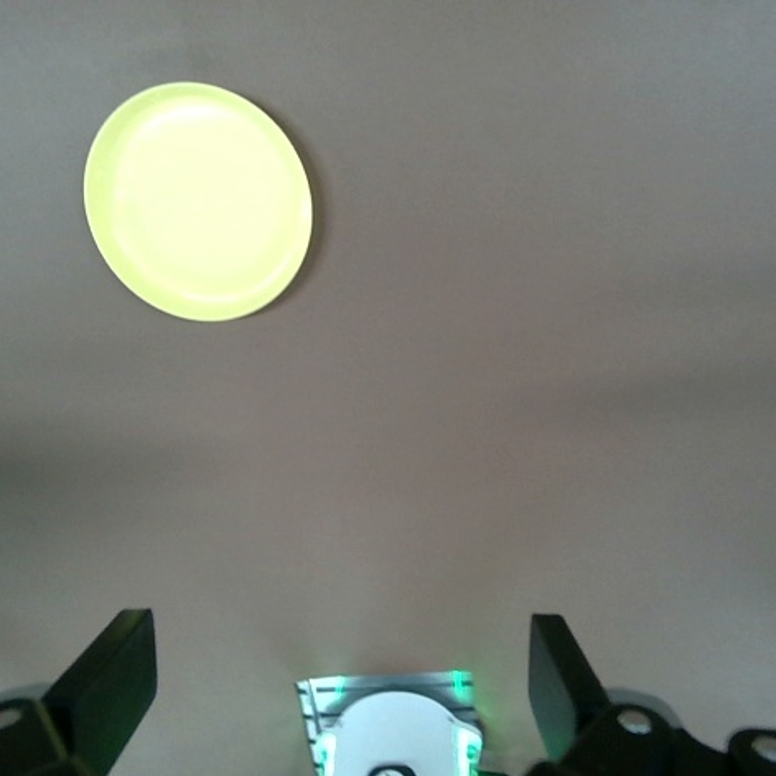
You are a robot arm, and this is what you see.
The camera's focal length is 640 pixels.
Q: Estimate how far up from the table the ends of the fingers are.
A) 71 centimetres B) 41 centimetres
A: B)
